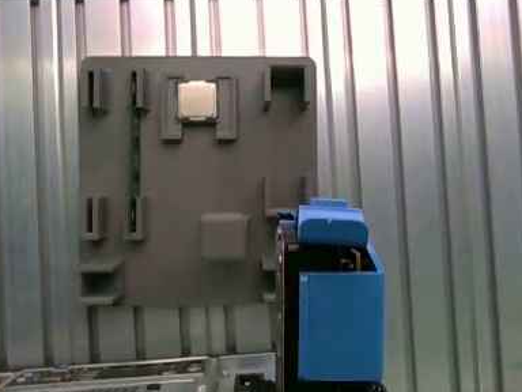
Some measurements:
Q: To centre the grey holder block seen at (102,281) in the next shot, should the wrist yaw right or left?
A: left
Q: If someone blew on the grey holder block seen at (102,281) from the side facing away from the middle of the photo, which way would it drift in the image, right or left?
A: right
